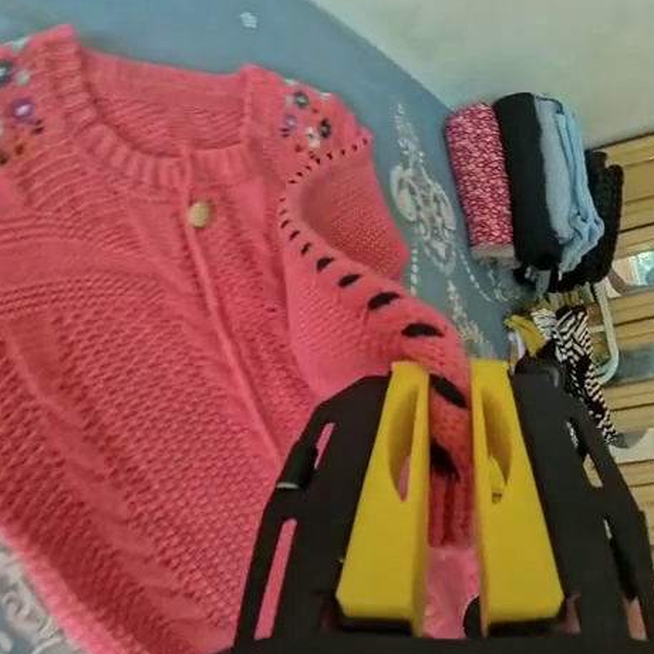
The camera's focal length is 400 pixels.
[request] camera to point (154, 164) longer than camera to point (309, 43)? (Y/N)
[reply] N
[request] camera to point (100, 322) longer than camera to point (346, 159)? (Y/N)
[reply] N
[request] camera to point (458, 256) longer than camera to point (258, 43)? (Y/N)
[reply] Y
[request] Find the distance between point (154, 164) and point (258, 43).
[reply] 0.263 m
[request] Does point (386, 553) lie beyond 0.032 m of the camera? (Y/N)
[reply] Y
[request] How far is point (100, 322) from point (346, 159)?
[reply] 0.359 m
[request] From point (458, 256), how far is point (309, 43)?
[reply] 0.511 m
